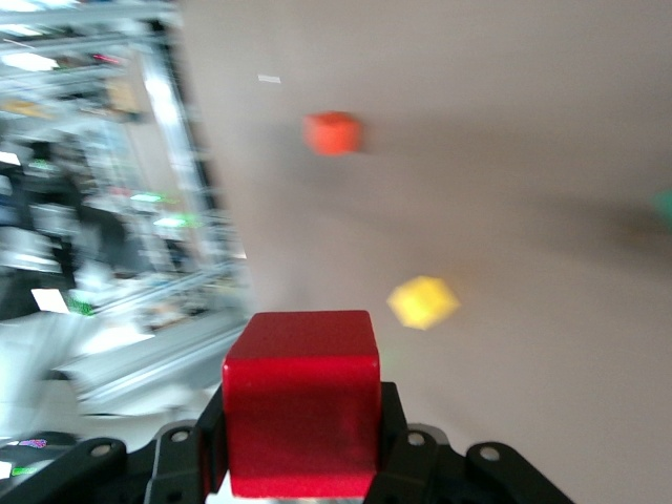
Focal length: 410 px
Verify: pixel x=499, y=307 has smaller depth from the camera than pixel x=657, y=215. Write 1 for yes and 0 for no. 0
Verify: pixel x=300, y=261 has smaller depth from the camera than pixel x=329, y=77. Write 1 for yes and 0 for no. 0
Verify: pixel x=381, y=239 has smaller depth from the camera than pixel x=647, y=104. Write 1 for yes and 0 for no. 0
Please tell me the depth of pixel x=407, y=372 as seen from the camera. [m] Roughly 0.753 m
